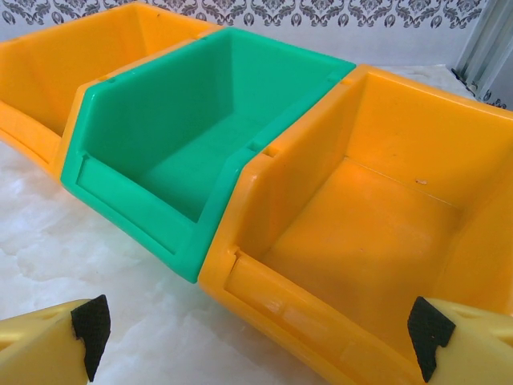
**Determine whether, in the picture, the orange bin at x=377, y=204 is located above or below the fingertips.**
above

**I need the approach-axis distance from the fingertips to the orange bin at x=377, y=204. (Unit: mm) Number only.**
143

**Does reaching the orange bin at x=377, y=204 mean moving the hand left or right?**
right

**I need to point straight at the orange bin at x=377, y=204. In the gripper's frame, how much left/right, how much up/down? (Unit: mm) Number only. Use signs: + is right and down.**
91, 37

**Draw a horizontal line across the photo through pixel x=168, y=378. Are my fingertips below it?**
no

